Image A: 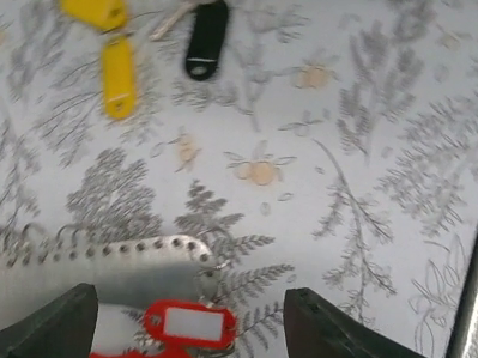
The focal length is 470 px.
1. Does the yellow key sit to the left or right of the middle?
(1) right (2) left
2
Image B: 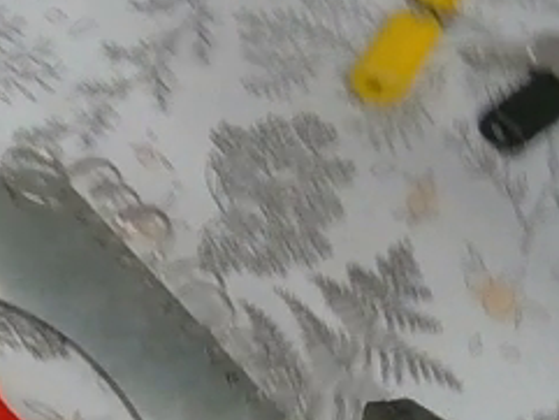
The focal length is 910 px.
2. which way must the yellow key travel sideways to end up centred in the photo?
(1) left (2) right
1
